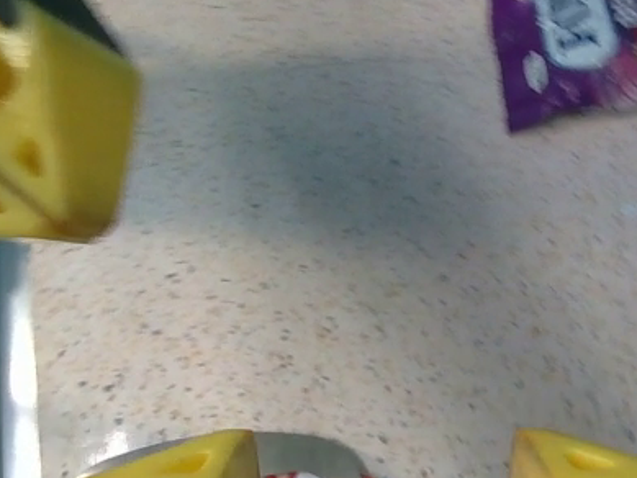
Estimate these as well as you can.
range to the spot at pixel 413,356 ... 270 mm
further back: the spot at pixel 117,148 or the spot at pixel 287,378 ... the spot at pixel 287,378
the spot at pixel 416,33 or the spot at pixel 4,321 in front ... the spot at pixel 4,321
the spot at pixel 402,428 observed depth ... 254 mm
